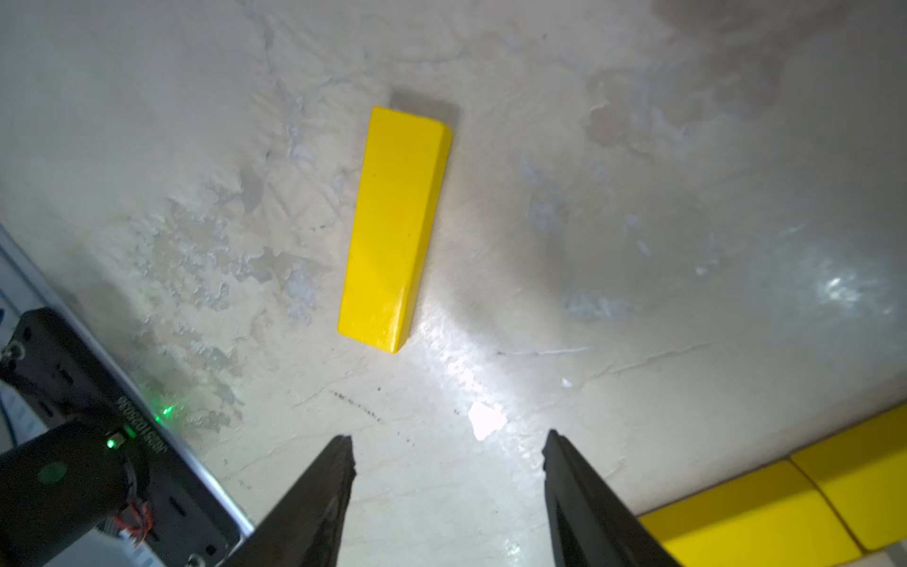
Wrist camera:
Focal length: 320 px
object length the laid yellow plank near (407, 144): 3 inches
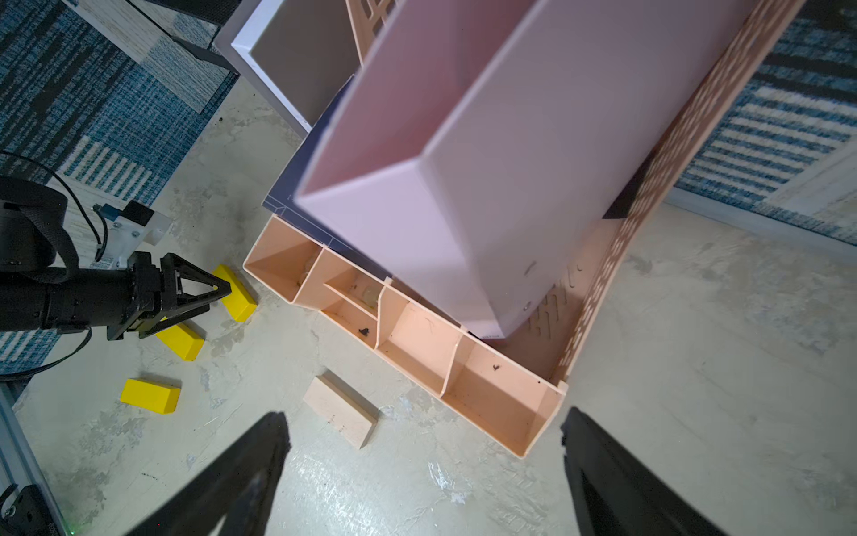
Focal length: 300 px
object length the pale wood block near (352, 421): 4 inches
